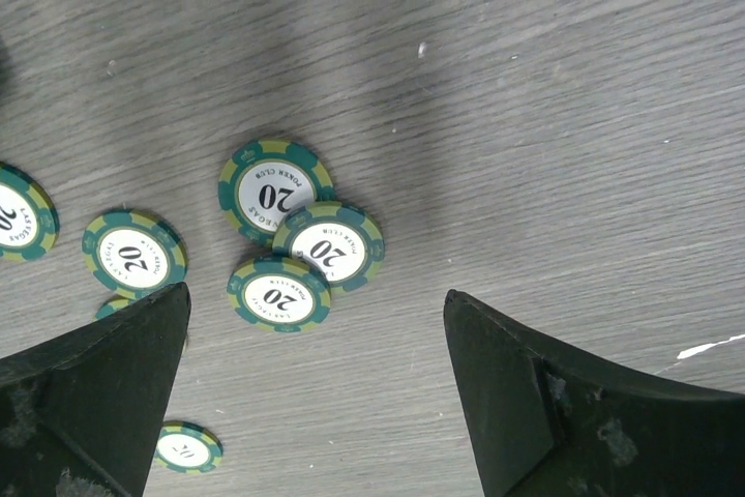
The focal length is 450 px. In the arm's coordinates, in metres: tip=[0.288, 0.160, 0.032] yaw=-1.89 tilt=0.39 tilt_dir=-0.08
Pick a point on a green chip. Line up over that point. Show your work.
Green chip: pixel (278, 289)
Spot straight below the gripper: (318, 273)
Gap right in the image ≈ -0.015 m
Gap up in the image ≈ -0.008 m
Image right, in the arm's axes = (cos(yaw), sin(yaw)) = (cos(-1.89), sin(-1.89)) = (-0.314, -0.949)
Image up, in the arm's axes = (-sin(yaw), cos(yaw)) = (0.949, -0.314)
Move = gap right × image right + gap up × image up = -0.015 × (-0.314, -0.949) + (-0.008) × (0.949, -0.314) = (-0.003, 0.017) m
Goal = tip + move = (0.288, 0.160) + (-0.003, 0.017) = (0.285, 0.177) m
Length of the move = √((-0.003)² + 0.017²) = 0.017 m
Lined up to begin with (within 0.02 m)? 0.017 < 0.02, so yes
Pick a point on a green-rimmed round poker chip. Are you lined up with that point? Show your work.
Green-rimmed round poker chip: pixel (131, 243)
Spot straight below the gripper: (318, 273)
Gap right in the image ≈ -0.070 m
Gap up in the image ≈ 0.008 m
Image right, in the arm's axes = (cos(yaw), sin(yaw)) = (cos(-1.89), sin(-1.89)) = (-0.314, -0.949)
Image up, in the arm's axes = (-sin(yaw), cos(yaw)) = (0.949, -0.314)
Move = gap right × image right + gap up × image up = -0.070 × (-0.314, -0.949) + 0.008 × (0.949, -0.314) = (0.030, 0.064) m
Goal = tip + move = (0.288, 0.160) + (0.030, 0.064) = (0.318, 0.224) m
Length of the move = √(0.030² + 0.064²) = 0.071 m
Lined up (within 0.02 m)? 0.071 ≥ 0.02, so no
